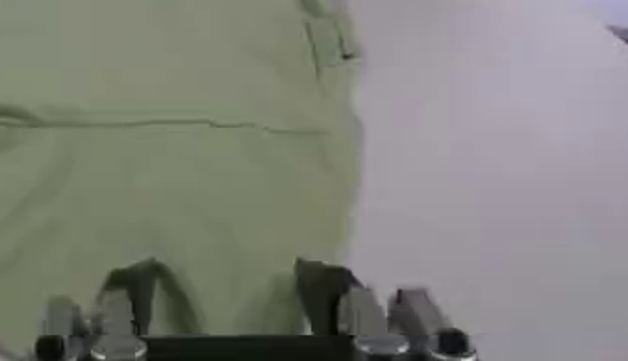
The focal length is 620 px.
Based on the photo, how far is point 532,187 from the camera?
294 millimetres

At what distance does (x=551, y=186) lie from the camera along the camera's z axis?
29.7 cm

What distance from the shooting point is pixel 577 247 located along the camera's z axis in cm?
27.0

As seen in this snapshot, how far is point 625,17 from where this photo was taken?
2377mm

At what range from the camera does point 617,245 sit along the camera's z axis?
27.6 centimetres
